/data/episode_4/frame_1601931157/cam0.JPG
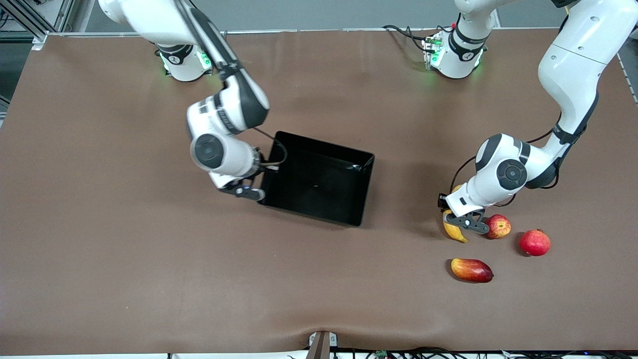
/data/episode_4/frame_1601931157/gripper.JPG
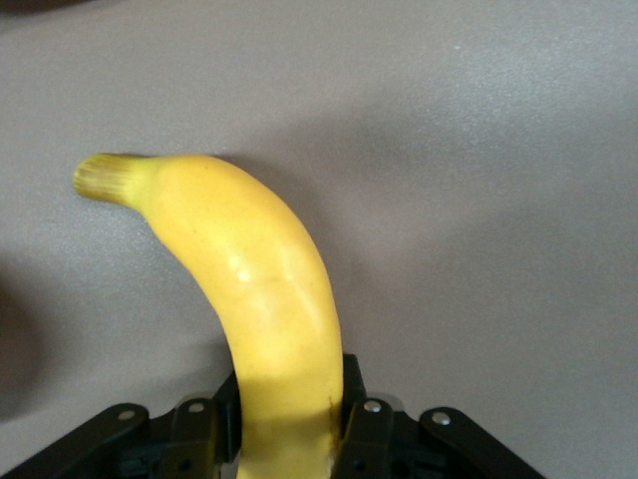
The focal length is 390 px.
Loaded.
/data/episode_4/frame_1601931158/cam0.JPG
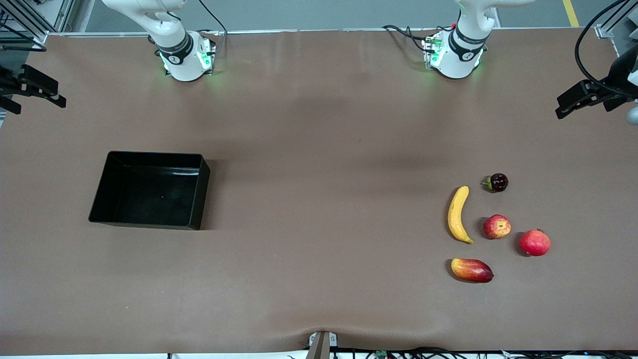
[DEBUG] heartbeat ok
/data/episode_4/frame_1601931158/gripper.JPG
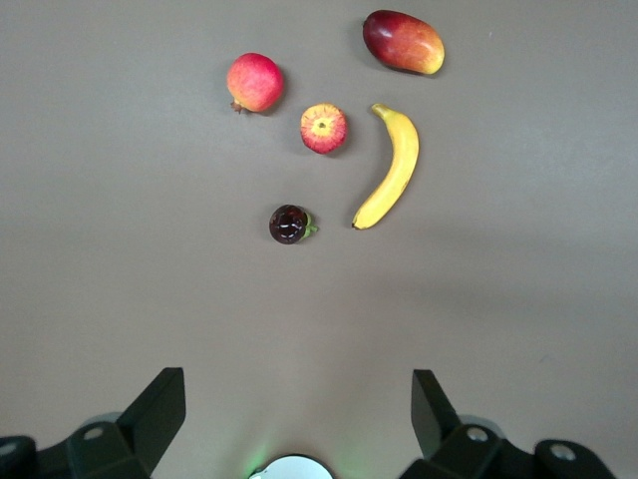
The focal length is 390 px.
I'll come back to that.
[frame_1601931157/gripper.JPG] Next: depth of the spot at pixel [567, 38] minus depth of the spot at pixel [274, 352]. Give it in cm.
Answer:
2.7 cm
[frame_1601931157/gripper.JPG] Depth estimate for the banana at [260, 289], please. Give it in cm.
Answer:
11.9 cm
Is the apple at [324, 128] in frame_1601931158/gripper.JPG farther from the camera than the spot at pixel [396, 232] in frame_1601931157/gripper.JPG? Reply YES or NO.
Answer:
YES
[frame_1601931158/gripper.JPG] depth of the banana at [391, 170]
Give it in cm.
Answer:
58.1 cm
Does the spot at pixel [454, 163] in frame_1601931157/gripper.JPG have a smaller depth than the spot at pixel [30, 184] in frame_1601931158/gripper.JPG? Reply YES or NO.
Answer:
YES
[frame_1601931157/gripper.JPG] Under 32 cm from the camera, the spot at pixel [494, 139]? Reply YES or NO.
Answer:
YES
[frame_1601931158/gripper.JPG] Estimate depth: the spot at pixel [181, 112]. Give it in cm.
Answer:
61.6 cm
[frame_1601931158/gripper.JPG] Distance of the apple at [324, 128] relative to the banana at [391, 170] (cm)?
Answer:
11.8 cm
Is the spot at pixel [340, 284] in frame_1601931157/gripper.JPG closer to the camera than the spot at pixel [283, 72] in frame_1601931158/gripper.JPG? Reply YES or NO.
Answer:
YES
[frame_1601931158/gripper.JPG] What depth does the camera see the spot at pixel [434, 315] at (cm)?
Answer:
65.4 cm
